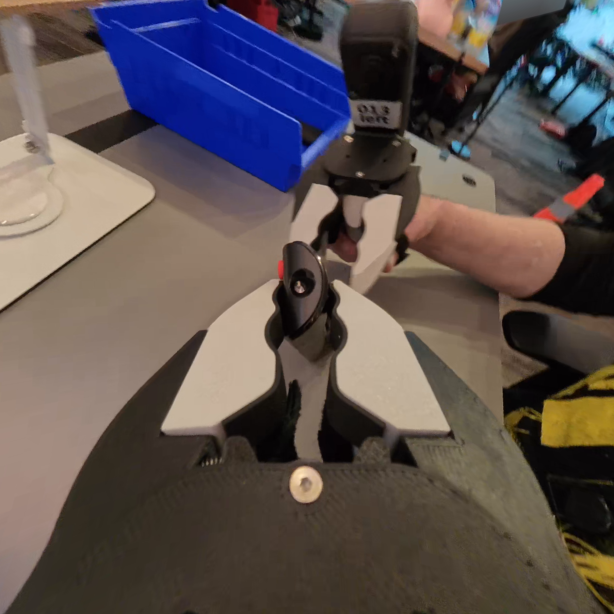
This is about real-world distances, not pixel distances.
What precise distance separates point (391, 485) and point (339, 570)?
0.052ft

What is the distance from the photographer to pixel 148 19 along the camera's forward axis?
0.357 m

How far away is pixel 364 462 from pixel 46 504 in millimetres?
231

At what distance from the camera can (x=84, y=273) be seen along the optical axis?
24.8cm

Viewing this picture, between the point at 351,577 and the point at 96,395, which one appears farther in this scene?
the point at 96,395

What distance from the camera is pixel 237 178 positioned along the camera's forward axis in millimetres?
374

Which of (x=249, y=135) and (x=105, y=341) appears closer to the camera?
(x=105, y=341)

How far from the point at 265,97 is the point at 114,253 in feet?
1.333

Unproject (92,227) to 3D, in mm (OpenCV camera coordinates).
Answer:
(-221, -82, 269)

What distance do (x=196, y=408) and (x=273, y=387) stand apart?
0.020 metres

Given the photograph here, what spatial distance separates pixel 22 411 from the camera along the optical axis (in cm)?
18.8

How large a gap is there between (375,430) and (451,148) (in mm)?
3259

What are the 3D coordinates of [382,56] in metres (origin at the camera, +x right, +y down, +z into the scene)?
(0.045, -0.148, 0.154)

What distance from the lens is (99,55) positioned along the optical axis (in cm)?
43.4

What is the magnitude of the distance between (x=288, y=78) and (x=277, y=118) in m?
0.225

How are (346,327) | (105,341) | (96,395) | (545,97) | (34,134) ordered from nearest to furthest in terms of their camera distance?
1. (346,327)
2. (96,395)
3. (105,341)
4. (34,134)
5. (545,97)

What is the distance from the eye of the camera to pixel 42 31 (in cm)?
172.5

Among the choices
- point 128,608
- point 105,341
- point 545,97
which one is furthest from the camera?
point 545,97

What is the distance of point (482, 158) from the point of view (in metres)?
2.684

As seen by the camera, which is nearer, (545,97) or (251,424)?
(251,424)

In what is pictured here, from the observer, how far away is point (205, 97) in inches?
12.52

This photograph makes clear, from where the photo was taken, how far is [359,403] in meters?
0.068

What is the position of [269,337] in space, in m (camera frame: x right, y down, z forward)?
(-0.013, 0.011, 0.093)
